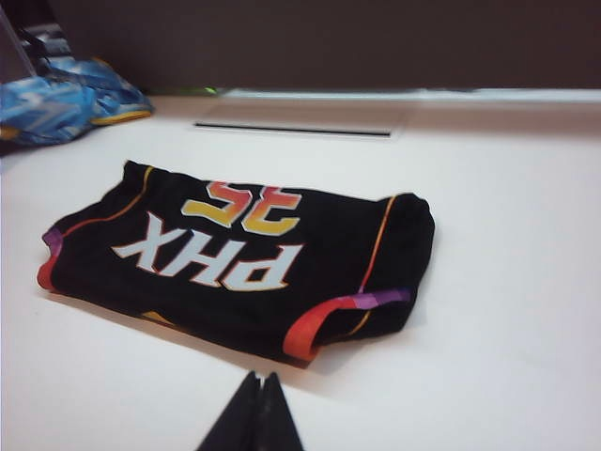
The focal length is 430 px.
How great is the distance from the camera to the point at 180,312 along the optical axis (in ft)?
1.230

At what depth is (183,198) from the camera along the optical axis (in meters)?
0.542

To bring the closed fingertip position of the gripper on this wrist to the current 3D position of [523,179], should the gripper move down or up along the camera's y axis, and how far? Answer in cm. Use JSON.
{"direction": "up", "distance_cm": 8.8}

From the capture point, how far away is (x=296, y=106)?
0.789 m

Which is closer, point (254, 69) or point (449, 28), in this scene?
point (449, 28)

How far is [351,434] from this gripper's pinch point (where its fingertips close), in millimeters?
217

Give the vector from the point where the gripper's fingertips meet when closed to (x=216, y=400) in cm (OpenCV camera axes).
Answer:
(-5.8, 9.4, 22.3)

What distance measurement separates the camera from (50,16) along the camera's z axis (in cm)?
95.9

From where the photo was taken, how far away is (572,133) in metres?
0.557

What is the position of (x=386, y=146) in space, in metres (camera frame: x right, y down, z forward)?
(0.115, -0.111, 0.609)

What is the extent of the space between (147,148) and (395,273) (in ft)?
1.727

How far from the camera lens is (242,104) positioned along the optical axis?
2.767ft

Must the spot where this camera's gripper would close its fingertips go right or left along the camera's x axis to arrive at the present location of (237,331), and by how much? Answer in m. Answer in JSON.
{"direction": "left", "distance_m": 0.047}

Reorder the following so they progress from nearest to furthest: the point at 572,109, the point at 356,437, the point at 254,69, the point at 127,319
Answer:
1. the point at 356,437
2. the point at 127,319
3. the point at 572,109
4. the point at 254,69

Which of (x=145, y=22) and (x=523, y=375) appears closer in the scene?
(x=523, y=375)

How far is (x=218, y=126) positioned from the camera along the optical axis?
2.525ft

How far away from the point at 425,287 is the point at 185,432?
8.88 inches

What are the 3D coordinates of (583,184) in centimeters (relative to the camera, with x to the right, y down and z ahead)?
(30.2, -4.3, 46.6)

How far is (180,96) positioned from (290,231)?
2.022 ft

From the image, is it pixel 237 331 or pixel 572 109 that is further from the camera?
pixel 572 109

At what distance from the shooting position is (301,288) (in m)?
0.384

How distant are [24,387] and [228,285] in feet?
0.609

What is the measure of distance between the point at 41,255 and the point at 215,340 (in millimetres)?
293

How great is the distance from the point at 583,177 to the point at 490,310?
0.239 m

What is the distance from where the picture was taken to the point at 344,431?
286mm

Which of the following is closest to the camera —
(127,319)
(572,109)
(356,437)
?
(356,437)

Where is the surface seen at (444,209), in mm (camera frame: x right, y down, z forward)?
(151, -15, 466)
